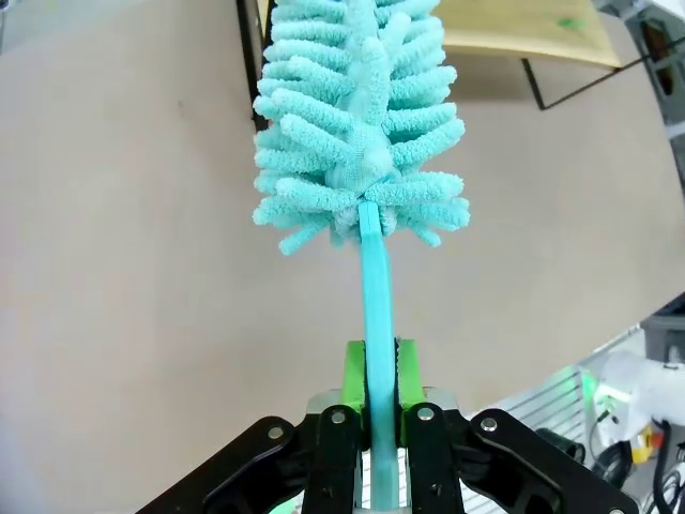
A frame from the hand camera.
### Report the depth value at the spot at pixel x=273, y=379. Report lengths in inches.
15.5

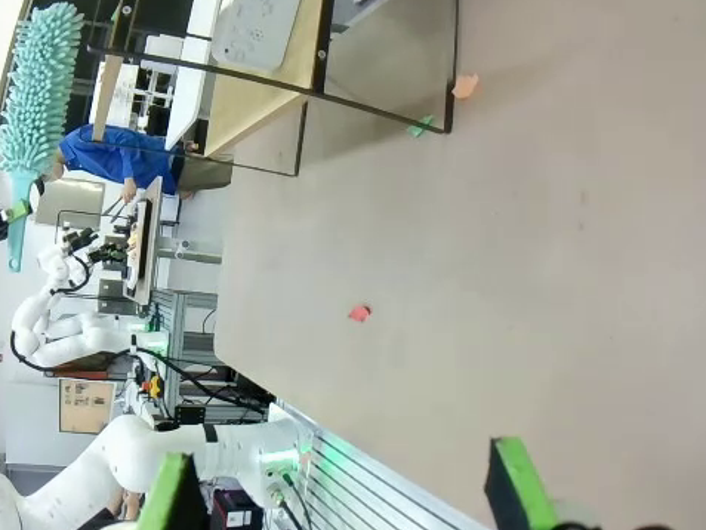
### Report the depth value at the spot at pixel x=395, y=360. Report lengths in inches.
22.9

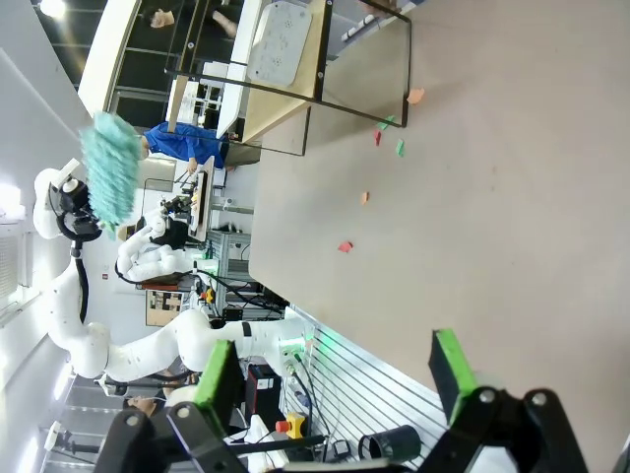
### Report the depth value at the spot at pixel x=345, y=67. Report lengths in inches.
28.1

